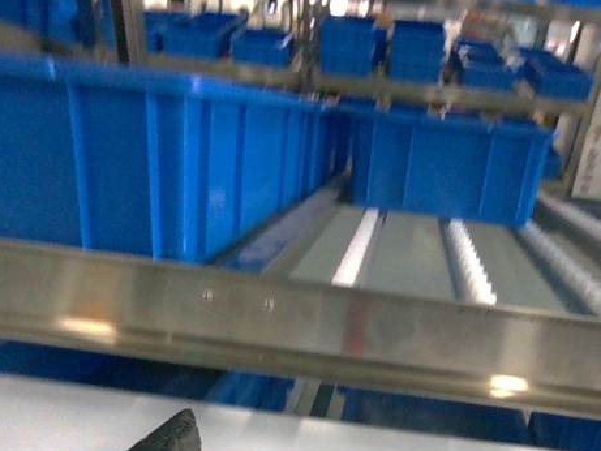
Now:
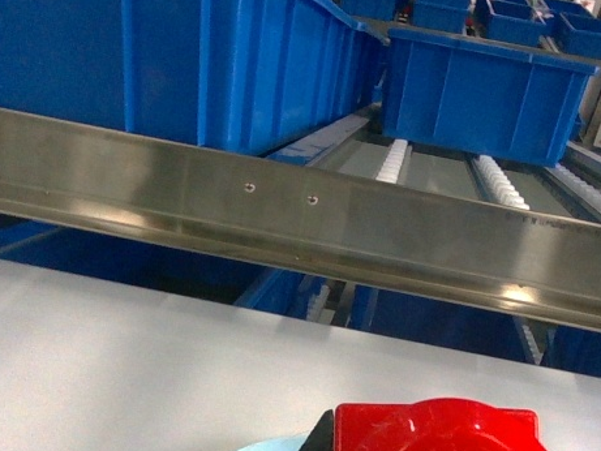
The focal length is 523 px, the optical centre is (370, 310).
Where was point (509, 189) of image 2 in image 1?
[473, 264]
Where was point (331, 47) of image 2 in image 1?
[294, 133]
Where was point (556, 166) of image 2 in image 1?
[526, 224]
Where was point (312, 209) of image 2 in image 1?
[269, 312]
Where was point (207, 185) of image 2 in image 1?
[165, 296]
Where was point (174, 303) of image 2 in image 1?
[143, 404]
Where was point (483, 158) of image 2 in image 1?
[452, 225]
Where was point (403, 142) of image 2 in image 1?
[373, 214]
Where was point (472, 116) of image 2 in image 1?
[439, 184]
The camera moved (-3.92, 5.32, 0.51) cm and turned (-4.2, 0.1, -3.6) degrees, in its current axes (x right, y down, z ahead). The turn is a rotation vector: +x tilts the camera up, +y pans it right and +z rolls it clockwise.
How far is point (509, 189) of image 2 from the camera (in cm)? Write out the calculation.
Same point in image 1: (473, 264)
Lens distortion: small
Corrected for the turn = (473, 264) rotated by (4.2, -0.1, 3.6) degrees = (477, 232)
Parallax in y = 232 - 189 = 43 px
Pixels from centre = 232 - 310 = -78 px
Depth = (focal length × move down - pixels from centre × move ahead) / parallax = (523 × 5.32 - (-78) × 0.51) / 43 = (2782.36 - (-39.78)) / 43 = 2822.14 / 43 = 65.6 cm
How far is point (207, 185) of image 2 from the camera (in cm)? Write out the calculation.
Same point in image 1: (165, 296)
Lens distortion: small
Corrected for the turn = (165, 296) rotated by (4.2, -0.1, 3.6) degrees = (165, 245)
Parallax in y = 245 - 185 = 60 px
Pixels from centre = 245 - 310 = -65 px
Depth = (focal length × move down - pixels from centre × move ahead) / parallax = (523 × 5.32 - (-65) × 0.51) / 60 = (2782.36 - (-33.15)) / 60 = 2815.51 / 60 = 46.9 cm
